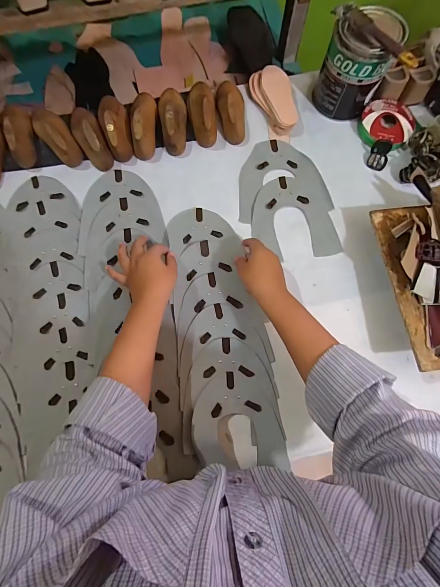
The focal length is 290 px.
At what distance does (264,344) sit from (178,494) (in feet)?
0.907

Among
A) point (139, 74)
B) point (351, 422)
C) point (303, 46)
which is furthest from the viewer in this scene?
point (303, 46)

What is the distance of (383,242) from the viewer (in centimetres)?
45.3

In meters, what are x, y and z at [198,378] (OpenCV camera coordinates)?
(-0.034, 0.135, 0.455)

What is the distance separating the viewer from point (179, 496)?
223 mm

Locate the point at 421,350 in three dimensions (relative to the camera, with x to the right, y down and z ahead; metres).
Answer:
(0.287, 0.081, 0.409)

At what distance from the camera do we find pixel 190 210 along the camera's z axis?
0.524 m

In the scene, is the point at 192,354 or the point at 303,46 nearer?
the point at 192,354

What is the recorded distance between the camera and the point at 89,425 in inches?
12.04

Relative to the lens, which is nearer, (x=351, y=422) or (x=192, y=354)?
(x=351, y=422)

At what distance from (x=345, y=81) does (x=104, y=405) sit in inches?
24.32

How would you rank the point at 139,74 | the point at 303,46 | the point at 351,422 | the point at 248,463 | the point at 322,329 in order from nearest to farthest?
the point at 351,422 → the point at 322,329 → the point at 248,463 → the point at 139,74 → the point at 303,46

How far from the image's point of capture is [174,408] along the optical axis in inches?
17.46

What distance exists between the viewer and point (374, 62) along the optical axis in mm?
455

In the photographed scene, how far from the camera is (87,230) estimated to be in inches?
20.05

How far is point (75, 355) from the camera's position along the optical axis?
462 millimetres

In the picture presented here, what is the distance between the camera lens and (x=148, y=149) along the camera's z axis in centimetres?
53.1

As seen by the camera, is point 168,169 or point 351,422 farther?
point 168,169

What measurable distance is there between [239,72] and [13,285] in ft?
2.414

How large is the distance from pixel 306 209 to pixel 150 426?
428mm

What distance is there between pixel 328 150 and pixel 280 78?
16.3 centimetres

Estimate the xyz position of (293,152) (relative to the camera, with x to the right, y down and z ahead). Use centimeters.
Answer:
(13.8, -26.5, 54.3)

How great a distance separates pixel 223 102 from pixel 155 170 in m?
0.176
